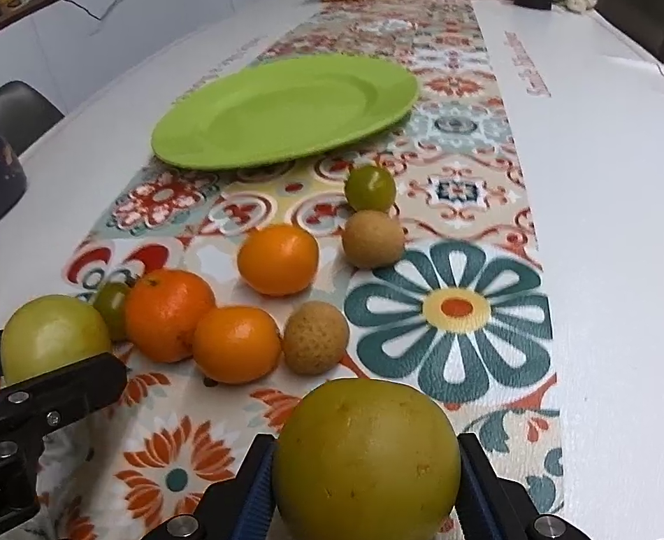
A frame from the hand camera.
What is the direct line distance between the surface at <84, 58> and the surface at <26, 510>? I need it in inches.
It's about 54.8 in.
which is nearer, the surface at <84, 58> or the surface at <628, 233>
That's the surface at <628, 233>.
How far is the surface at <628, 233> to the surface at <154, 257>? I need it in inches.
roughly 10.9 in
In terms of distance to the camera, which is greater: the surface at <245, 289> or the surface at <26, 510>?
The surface at <245, 289>, it's more distant.
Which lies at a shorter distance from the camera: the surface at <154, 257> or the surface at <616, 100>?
The surface at <154, 257>.
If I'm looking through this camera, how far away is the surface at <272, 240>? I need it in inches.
I'd say 7.4 in.
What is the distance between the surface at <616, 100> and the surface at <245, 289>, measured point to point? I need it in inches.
About 15.8 in, straight-line.
